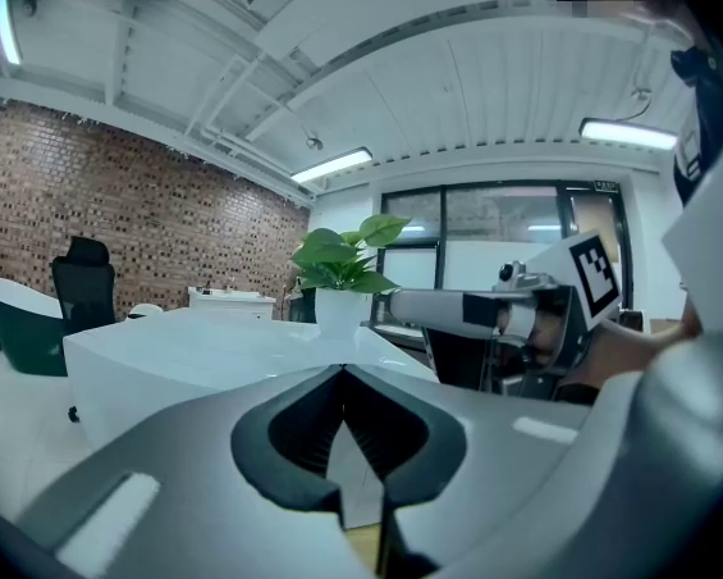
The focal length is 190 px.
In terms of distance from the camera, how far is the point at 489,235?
2192 mm

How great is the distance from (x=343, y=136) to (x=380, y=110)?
588 mm

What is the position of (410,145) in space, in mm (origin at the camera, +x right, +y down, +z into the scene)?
(634, -1768, 2019)

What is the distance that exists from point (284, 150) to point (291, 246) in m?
1.503

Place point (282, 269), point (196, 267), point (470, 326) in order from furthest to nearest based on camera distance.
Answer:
point (282, 269) > point (196, 267) > point (470, 326)

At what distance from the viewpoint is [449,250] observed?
7.985ft

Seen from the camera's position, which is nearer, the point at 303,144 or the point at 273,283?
the point at 303,144

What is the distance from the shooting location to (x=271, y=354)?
0.220m

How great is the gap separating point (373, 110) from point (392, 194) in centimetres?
133.9

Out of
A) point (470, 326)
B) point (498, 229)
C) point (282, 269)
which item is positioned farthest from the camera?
point (282, 269)

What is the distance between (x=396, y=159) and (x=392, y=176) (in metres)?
0.253

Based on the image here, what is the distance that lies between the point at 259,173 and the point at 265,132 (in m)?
0.655

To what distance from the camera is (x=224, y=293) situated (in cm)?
207.5

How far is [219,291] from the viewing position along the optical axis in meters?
2.095

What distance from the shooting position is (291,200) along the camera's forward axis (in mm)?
2926

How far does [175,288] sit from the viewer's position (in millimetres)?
1673

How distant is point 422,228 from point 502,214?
1.066 meters

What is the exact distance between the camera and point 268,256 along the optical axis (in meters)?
2.711

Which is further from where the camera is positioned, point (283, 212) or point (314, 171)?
point (283, 212)

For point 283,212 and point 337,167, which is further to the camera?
point 283,212

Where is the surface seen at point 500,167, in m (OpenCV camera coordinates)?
(1.715, -1.429, 1.825)

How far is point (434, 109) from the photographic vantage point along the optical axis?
1.428m

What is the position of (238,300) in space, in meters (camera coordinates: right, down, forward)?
(-1.422, 0.145, 2.012)
